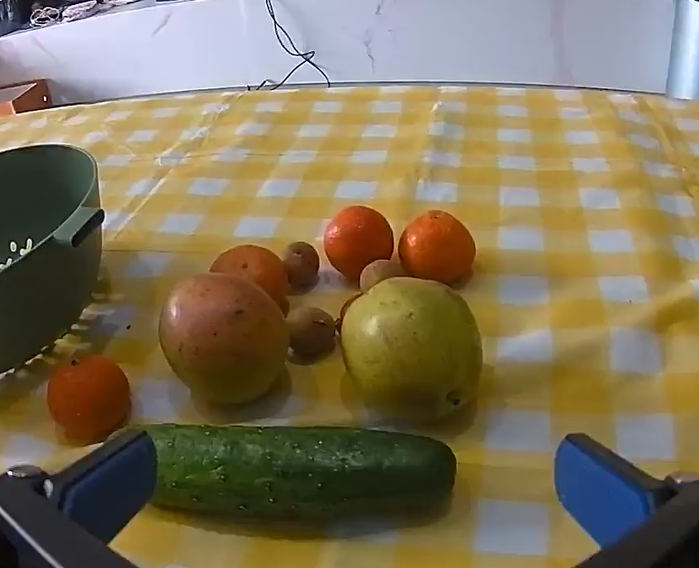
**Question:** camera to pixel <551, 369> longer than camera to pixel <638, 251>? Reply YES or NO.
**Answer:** NO

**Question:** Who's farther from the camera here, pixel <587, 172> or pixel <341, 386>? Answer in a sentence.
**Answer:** Pixel <587, 172> is further away.

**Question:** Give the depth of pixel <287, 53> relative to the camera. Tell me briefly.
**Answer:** Depth: 1798 mm.

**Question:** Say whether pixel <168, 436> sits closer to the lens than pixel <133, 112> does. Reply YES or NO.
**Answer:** YES

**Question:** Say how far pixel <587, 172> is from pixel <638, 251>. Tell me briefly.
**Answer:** About 114 mm apart.

